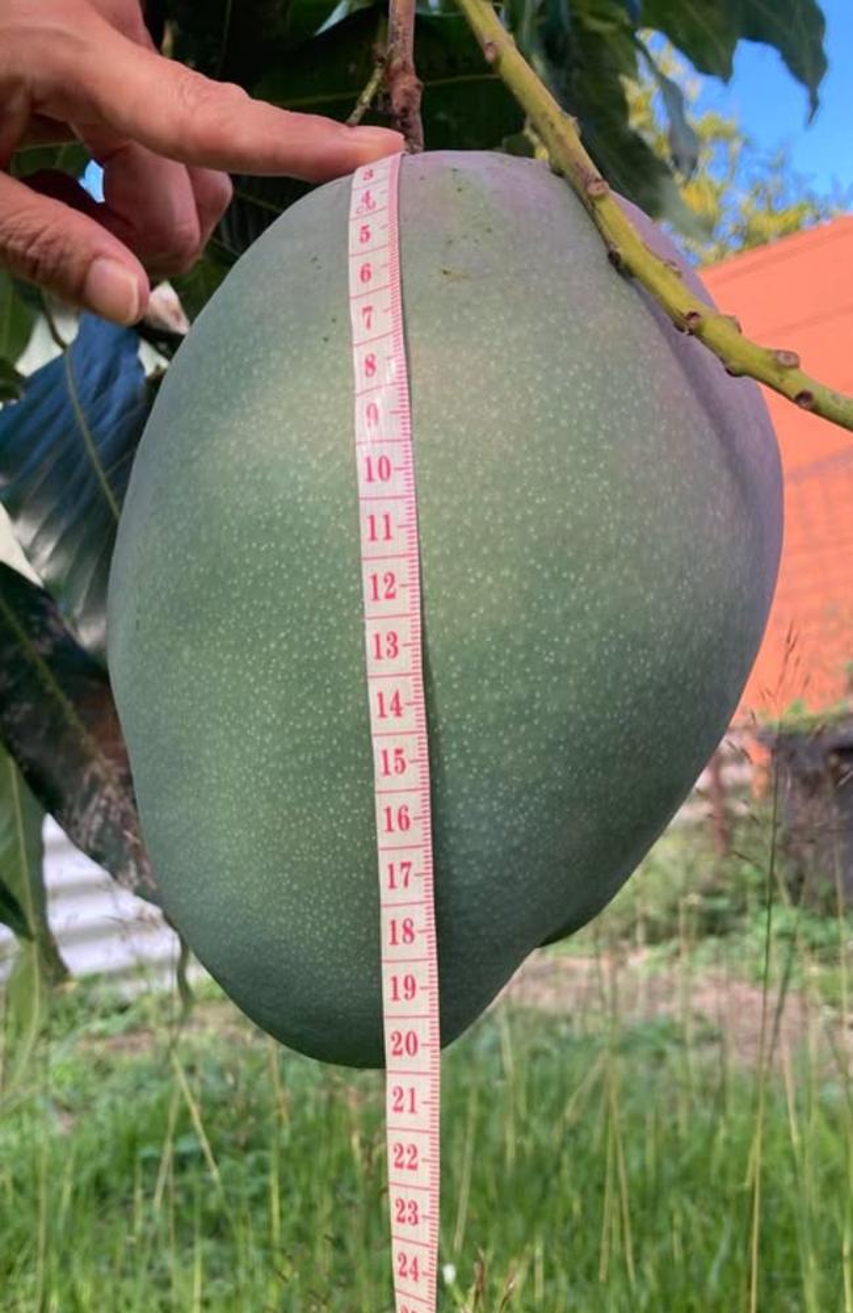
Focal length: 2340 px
Q: Determine the physical width of the white measuring tape seen at <396, 730>. In centimetres, please. Number only.
A: 0.8
Q: Determine the physical width of the large green mango seen at <516, 592>. In centimetres, please. Number only.
A: 11.6
Q: Work out how far the large green mango seen at <516, 592> is from the camera's viewpoint. In centimetres, please. Number only.
A: 41.1
Q: How far does the white measuring tape seen at <396, 730> lie from the point of view of this shot? In centimetres, please. Number only.
A: 41.0
Q: From end to end, how long is the large green mango seen at <516, 592>? In centimetres, please. Number only.
A: 16.5
